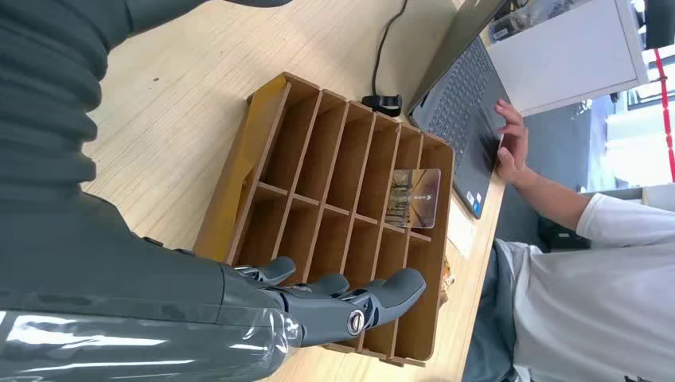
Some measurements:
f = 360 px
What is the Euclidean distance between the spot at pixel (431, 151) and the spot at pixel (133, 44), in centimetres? about 30.9 cm
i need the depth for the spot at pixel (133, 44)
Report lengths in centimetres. about 30.3 cm
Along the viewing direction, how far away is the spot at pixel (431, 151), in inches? about 15.8 in
